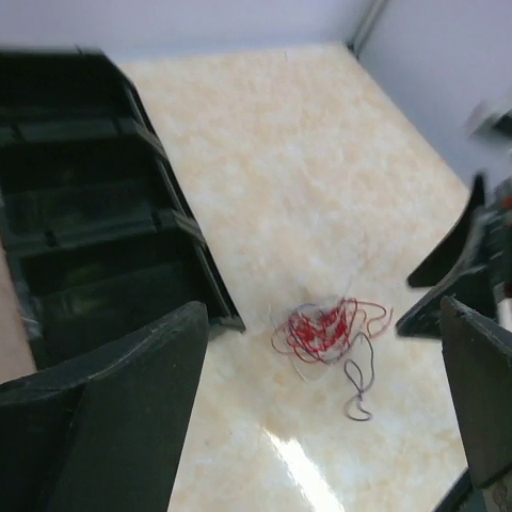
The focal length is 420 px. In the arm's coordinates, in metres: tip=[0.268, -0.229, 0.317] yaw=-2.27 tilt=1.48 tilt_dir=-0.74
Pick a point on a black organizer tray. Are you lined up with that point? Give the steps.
Black organizer tray: at (108, 253)
Spot straight below the gripper: (196, 449)
Gap right in the picture ≈ -0.116 m
Gap up in the picture ≈ 0.152 m
Picture right, in the arm's axes = (cos(yaw), sin(yaw)) = (cos(-2.27), sin(-2.27)) = (-0.644, -0.765)
Picture up, in the arm's axes = (-sin(yaw), cos(yaw)) = (0.765, -0.644)
Move = gap right × picture right + gap up × picture up = -0.116 × (-0.644, -0.765) + 0.152 × (0.765, -0.644) = (0.191, -0.009) m
Target = tip + move = (0.268, -0.229) + (0.191, -0.009) = (0.459, -0.238) m
Length of the move = √(0.191² + (-0.009)²) = 0.191 m
Lined up (within 0.02 m)? 0.191 ≥ 0.02, so no
